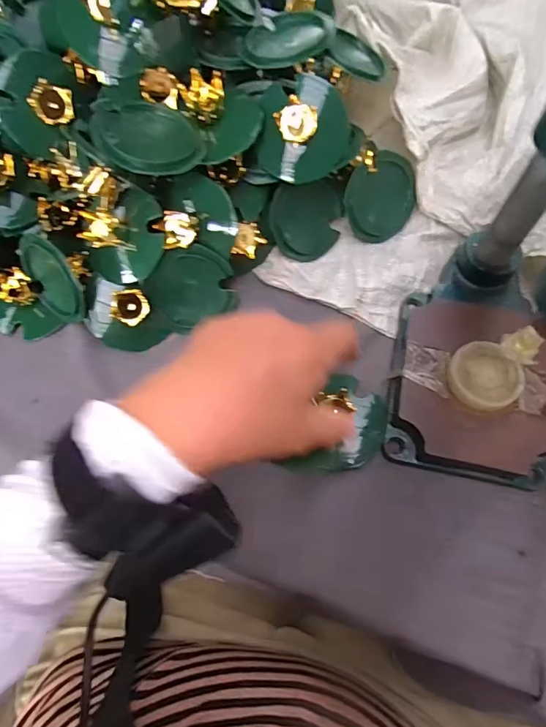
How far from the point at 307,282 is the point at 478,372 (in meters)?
0.16

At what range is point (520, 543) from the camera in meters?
0.31

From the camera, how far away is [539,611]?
0.29m

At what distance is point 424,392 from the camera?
0.33m

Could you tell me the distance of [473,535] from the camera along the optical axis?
12.39 inches

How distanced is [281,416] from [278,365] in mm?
26

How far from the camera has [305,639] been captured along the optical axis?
0.40 m

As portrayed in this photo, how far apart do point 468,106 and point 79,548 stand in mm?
484

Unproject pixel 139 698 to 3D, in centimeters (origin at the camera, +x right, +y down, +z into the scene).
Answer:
(-9.2, 23.0, 30.1)

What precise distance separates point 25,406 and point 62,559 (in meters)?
0.21

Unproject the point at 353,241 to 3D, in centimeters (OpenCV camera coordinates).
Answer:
(7.6, -11.5, 41.2)

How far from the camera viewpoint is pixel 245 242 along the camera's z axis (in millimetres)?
358

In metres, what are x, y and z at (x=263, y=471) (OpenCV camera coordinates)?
(-0.007, 0.079, 0.322)

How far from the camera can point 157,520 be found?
0.21 metres

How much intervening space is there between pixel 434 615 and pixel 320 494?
108 mm

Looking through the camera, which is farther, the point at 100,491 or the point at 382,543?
the point at 382,543

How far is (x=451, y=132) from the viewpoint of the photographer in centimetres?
42.2

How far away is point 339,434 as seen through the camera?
0.27m

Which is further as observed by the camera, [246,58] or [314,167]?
[314,167]

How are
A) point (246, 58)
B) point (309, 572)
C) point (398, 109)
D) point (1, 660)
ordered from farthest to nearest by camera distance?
point (398, 109)
point (246, 58)
point (309, 572)
point (1, 660)

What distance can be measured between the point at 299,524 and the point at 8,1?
494 mm

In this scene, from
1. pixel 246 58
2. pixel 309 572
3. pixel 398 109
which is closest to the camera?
pixel 309 572

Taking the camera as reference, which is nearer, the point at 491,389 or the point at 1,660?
the point at 1,660
